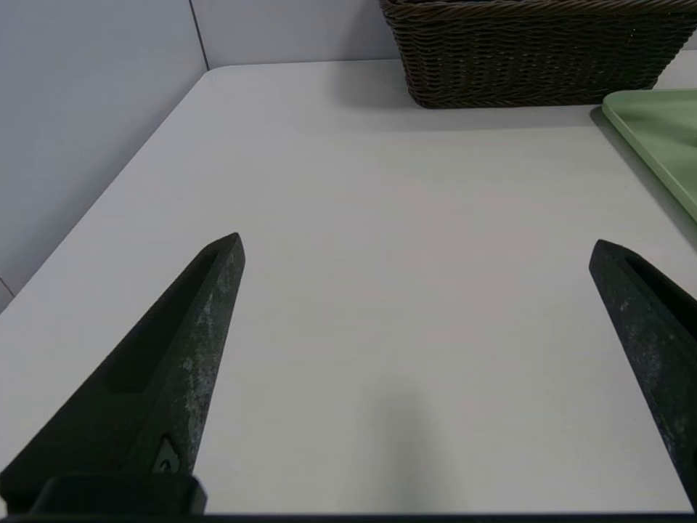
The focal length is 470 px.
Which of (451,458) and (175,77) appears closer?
(451,458)

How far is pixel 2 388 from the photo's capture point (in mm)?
243

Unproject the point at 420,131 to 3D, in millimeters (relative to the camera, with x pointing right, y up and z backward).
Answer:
(66, 120, -428)

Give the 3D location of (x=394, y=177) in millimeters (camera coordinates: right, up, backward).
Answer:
(37, 66, -368)

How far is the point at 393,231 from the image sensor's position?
1.032ft

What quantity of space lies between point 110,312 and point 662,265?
1.073 ft

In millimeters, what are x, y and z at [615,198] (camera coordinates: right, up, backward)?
(191, 45, -322)

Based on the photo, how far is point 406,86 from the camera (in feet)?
1.693

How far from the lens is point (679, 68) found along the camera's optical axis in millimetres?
505

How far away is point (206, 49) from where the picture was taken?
59.9cm

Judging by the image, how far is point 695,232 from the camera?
0.941 ft

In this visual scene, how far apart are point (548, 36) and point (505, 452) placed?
1.161 feet

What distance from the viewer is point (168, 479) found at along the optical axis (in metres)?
0.062

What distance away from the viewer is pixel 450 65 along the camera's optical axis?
0.421 metres

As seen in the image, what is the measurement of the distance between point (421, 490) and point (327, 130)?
0.343 metres

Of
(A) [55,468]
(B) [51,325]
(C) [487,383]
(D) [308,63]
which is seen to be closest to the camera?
(A) [55,468]

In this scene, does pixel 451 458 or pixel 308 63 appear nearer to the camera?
pixel 451 458

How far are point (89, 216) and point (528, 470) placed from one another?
1.128 feet

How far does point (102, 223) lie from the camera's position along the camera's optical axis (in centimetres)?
35.5

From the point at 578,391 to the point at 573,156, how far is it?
23.2cm

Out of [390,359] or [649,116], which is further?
[649,116]

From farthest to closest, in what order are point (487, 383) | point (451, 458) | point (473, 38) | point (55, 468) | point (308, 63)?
point (308, 63)
point (473, 38)
point (487, 383)
point (451, 458)
point (55, 468)

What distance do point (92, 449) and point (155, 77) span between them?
1.657 feet
